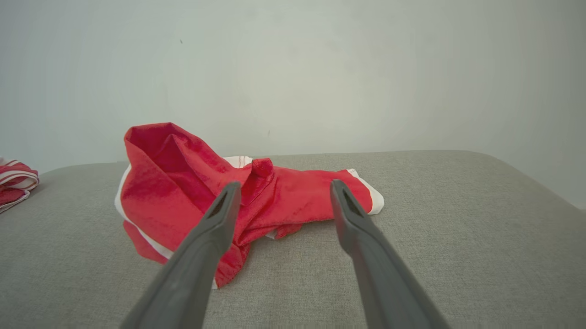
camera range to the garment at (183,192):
206 millimetres.
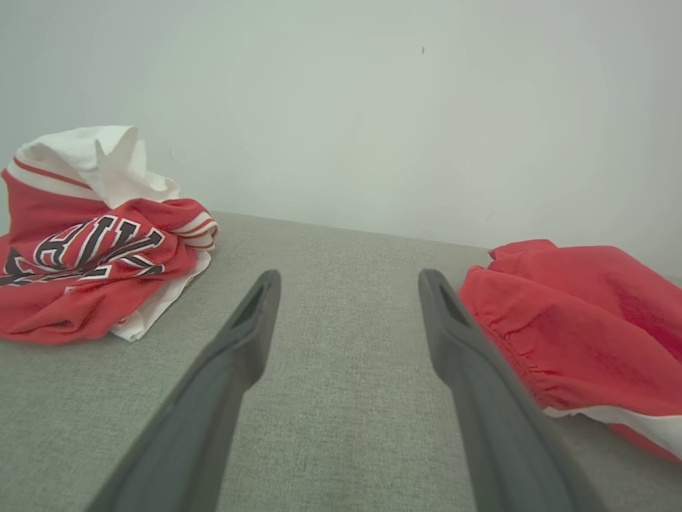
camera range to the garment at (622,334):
217 millimetres.
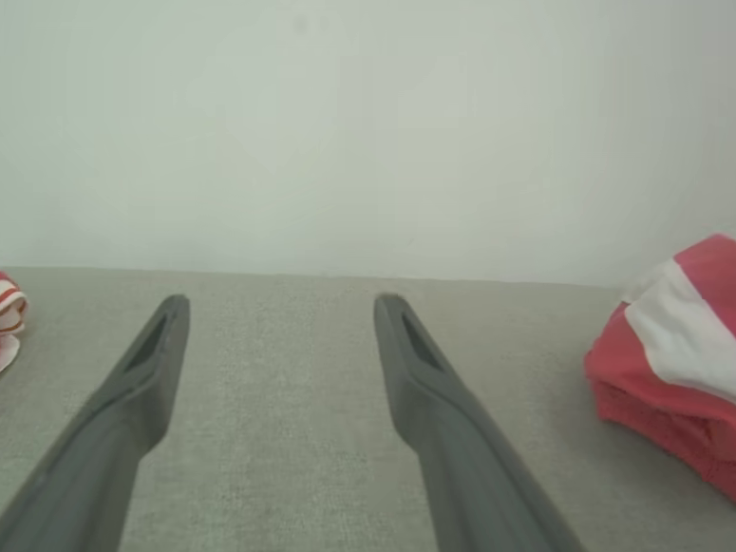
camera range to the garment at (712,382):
238 millimetres.
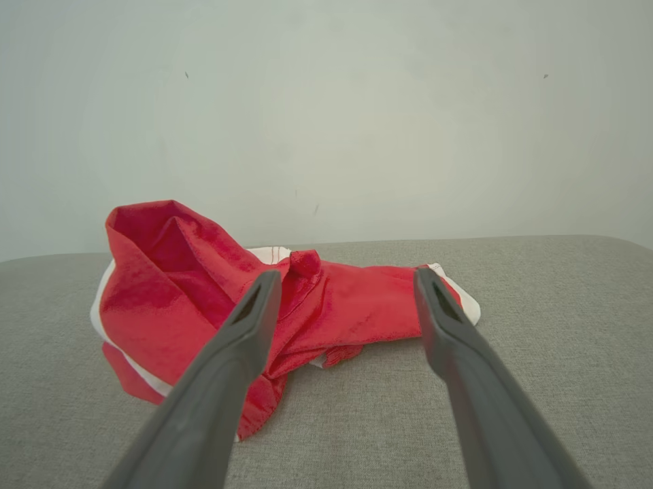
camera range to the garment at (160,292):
209 millimetres.
